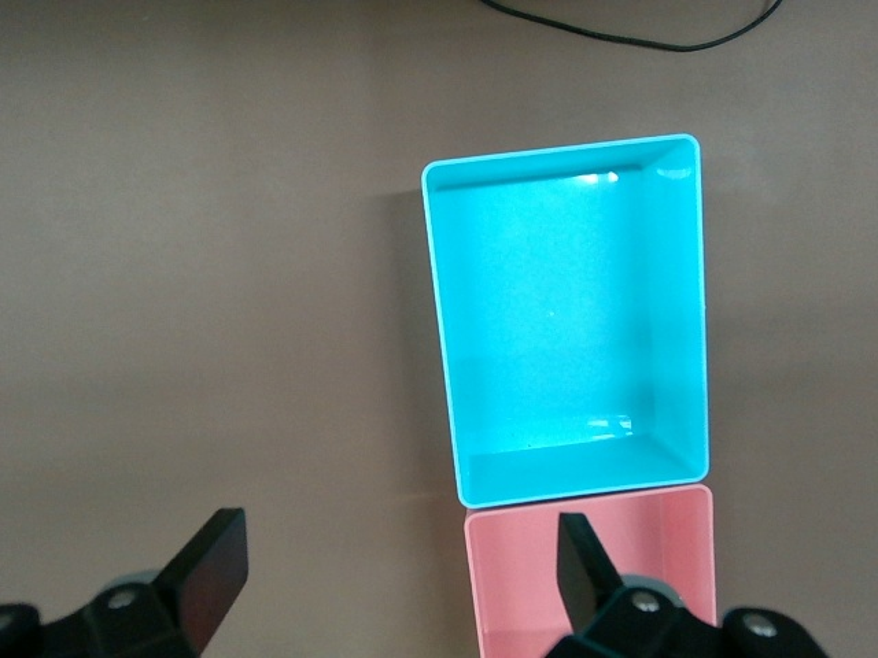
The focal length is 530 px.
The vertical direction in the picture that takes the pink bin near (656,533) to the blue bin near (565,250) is up.
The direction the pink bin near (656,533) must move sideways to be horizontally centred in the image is left.
